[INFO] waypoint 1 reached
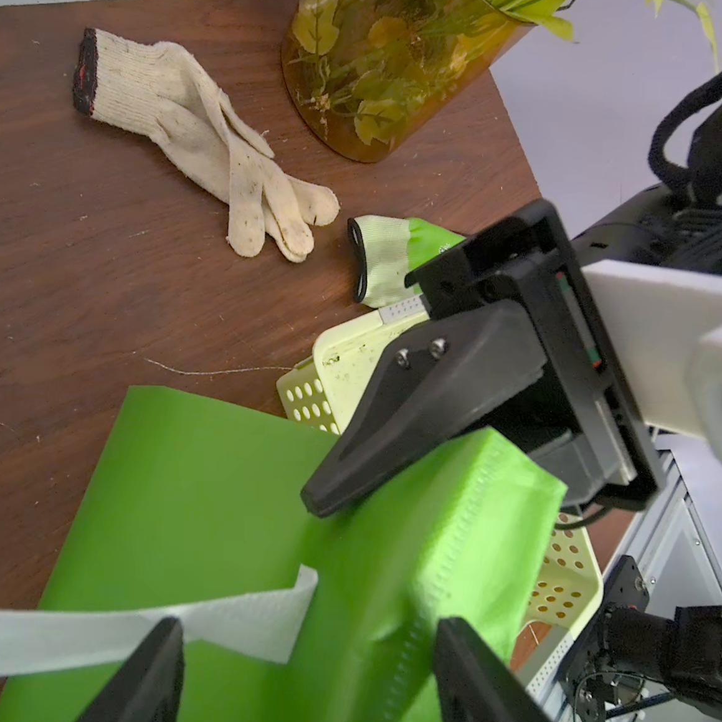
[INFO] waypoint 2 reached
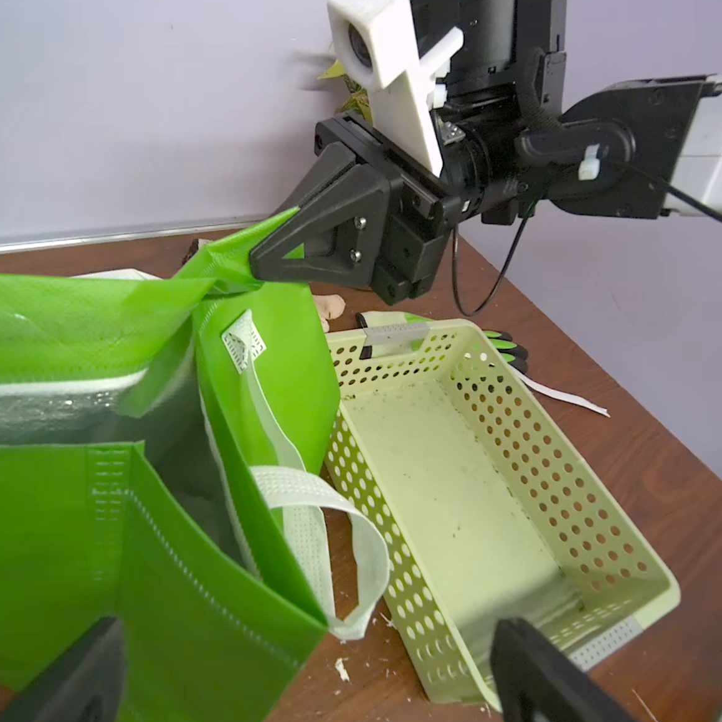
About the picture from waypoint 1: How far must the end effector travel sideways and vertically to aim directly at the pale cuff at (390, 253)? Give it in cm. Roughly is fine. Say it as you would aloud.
eight centimetres to the right and one centimetre up
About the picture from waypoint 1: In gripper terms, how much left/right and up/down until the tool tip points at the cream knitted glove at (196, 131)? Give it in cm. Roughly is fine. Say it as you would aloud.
eight centimetres to the left and eleven centimetres up
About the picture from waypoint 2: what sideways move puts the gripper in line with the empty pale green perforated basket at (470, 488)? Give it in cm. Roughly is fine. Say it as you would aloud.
seventeen centimetres to the right
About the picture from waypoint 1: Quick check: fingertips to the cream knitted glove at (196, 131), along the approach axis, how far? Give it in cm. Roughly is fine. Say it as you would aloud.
thirty-one centimetres
